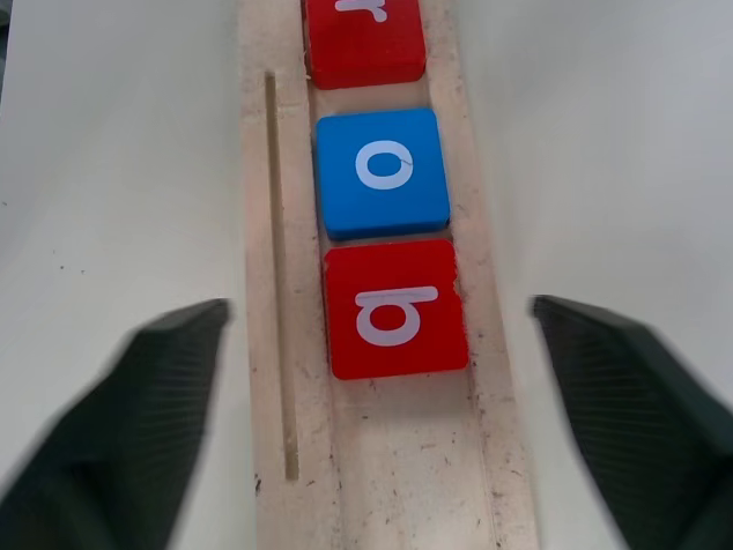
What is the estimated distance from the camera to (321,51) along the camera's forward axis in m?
0.121

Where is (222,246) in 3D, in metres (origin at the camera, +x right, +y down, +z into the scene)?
(-0.039, -0.008, 0.122)

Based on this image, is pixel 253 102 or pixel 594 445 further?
pixel 253 102

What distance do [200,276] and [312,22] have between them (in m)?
0.075

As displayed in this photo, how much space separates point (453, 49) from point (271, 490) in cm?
12.2

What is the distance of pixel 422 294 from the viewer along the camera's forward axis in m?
0.102

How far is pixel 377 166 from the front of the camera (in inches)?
4.37

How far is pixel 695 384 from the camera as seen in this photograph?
6.5cm

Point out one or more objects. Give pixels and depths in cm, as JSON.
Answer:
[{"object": "tray", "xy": [489, 380], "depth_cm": 10.6}]

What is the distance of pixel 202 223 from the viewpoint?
0.124 metres

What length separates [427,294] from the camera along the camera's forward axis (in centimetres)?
10.2

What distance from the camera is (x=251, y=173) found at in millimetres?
116

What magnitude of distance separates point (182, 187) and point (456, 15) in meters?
0.093

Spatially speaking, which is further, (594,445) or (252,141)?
(252,141)

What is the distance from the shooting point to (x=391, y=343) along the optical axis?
0.100 m

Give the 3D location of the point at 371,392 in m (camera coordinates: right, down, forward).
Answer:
(0.001, 0.027, 0.107)
